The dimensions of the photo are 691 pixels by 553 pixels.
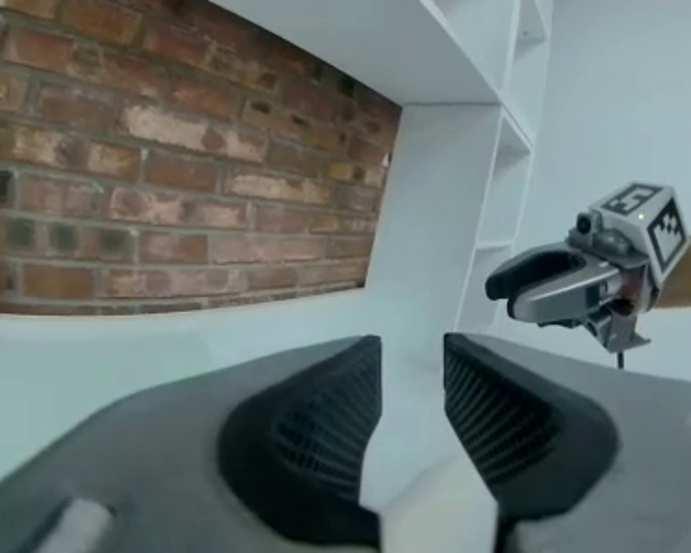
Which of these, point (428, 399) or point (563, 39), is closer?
point (428, 399)

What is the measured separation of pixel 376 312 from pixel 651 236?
52.7 cm

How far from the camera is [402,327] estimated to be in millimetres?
579

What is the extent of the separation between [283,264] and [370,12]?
18.50 inches

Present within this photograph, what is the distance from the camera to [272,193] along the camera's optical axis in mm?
508

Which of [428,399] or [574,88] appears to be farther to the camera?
[574,88]

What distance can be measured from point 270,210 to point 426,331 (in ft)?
1.22

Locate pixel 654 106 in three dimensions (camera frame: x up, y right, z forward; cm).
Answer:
(50.3, 99.9, 44.3)

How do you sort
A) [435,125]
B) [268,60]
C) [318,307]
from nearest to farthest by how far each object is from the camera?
1. [268,60]
2. [435,125]
3. [318,307]

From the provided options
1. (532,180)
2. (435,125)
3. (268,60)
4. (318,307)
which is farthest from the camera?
(532,180)

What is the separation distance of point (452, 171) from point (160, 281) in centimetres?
53.0

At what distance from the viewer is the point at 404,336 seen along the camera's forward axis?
22.69 inches

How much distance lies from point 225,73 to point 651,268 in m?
0.59

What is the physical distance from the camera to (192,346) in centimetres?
38.3

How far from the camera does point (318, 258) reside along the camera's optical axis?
0.64m

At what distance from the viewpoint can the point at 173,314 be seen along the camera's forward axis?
41.0 centimetres

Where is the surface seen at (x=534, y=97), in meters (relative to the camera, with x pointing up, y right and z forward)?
(0.447, 0.473, 0.506)

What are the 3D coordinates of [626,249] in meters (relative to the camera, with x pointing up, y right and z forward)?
(0.008, 0.237, 0.166)

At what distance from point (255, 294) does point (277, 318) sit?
85 mm

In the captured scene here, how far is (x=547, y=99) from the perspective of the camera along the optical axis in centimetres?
71.3

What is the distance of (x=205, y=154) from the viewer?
406 mm

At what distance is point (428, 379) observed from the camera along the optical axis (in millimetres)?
501

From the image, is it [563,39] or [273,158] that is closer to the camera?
[273,158]
